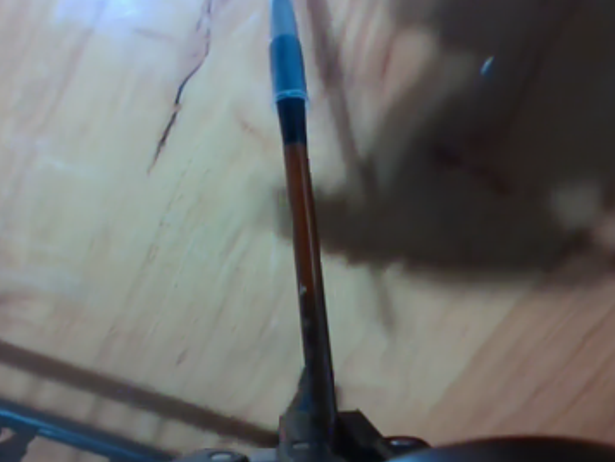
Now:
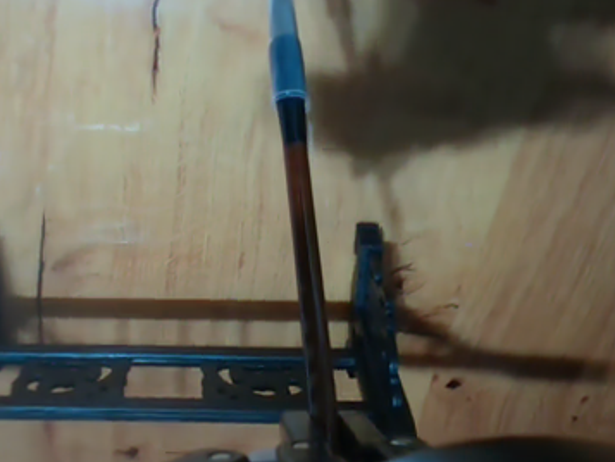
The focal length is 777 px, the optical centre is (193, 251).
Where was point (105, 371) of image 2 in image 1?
[6, 433]
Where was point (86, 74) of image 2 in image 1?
[90, 123]
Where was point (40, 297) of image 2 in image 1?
out of view
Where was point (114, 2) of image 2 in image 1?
[144, 63]
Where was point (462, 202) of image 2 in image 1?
[413, 371]
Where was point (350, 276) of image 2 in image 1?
[282, 407]
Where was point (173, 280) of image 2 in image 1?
[104, 353]
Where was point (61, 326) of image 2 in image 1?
out of view
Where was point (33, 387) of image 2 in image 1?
out of view
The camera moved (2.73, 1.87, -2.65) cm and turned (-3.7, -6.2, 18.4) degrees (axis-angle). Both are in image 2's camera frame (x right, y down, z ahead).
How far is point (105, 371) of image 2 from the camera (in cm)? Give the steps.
Match in image 1: (6, 433)
Lens distortion: small
With the camera's turn undone = (6, 433) rotated by (3.7, 6.2, -18.4) degrees = (150, 414)
Parallax in x = 150 - 105 = 45 px
Pixels from centre = 150 - 193 = -43 px
Depth = (focal length * move right - pixels from centre * move ahead) / parallax = (777 * 2.73 - (-43) * (-2.65)) / 45 = (2121.21 - 113.95) / 45 = 2007.26 / 45 = 44.6 cm
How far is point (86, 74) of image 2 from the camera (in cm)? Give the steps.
Match in image 1: (90, 123)
Lens distortion: small
With the camera's turn undone = (90, 123) rotated by (3.7, 6.2, -18.4) degrees = (130, 99)
Parallax in x = 130 - 86 = 44 px
Pixels from centre = 130 - 193 = -63 px
Depth = (focal length * move right - pixels from centre * move ahead) / parallax = (777 * 2.73 - (-63) * (-2.65)) / 44 = (2121.21 - 166.95) / 44 = 1954.26 / 44 = 44.4 cm
